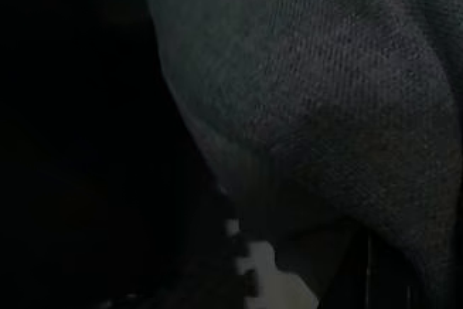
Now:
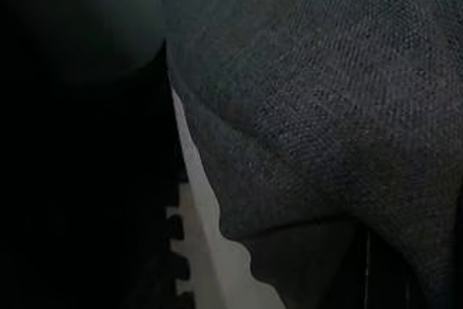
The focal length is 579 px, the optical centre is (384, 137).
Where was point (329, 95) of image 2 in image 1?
moved
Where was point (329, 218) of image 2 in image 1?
on the gripper
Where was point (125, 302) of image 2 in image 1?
[180, 242]
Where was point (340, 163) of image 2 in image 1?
moved
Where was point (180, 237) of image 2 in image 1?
hidden
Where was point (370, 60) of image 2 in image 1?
moved
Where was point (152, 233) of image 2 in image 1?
[198, 172]
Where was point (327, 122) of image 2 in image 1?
moved
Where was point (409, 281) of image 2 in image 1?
on the gripper
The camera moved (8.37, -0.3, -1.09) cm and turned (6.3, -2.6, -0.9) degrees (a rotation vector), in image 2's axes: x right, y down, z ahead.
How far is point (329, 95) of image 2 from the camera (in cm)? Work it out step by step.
Match in image 1: it moved, so can't triangulate
Depth ~ 8.9 cm
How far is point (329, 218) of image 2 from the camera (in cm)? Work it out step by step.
Match in image 1: it moves with the camera, so can't triangulate
Depth ~ 9.2 cm
